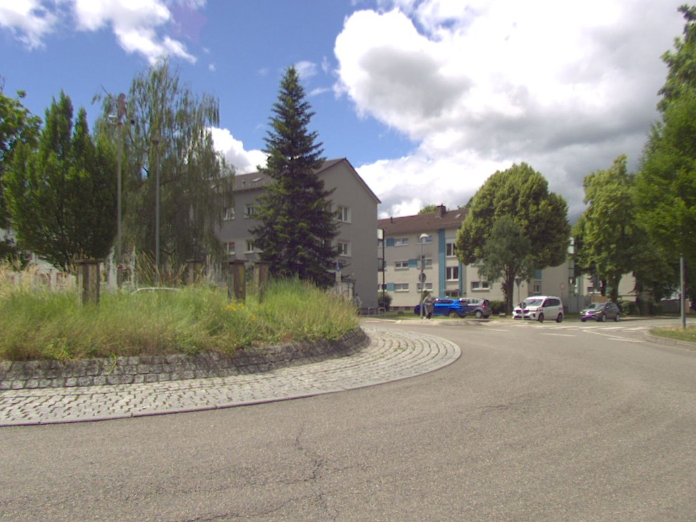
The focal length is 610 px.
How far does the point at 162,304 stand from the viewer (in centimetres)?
1195

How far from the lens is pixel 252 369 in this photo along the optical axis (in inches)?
394

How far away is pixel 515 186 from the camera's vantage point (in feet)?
187

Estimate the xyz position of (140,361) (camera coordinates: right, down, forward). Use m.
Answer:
(-3.22, 1.50, 9.28)

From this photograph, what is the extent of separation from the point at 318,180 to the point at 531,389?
131ft

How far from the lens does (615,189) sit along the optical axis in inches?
2595

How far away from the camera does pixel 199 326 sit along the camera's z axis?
10.7 meters

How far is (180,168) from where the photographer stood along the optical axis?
133 ft

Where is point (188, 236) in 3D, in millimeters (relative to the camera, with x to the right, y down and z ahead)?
(-10389, -1553, 39339)

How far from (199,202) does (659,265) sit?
4822 centimetres

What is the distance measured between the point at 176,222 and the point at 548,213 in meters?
32.5

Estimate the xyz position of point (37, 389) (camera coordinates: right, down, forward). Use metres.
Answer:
(-4.47, 1.79, 8.56)

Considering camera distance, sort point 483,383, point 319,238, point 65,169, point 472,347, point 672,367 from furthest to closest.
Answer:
point 319,238 → point 65,169 → point 472,347 → point 672,367 → point 483,383

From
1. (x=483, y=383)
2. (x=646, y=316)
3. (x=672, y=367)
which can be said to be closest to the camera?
(x=483, y=383)

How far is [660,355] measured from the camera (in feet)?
48.8

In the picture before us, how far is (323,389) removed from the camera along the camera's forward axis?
9.16m

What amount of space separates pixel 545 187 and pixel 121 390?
53640 mm

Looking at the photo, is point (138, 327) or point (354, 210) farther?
point (354, 210)

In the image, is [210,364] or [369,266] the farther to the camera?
[369,266]

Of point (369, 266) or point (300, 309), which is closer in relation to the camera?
point (300, 309)

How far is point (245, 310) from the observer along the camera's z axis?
11386 mm

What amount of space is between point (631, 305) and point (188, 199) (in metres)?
54.6

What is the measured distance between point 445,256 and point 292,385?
6077cm
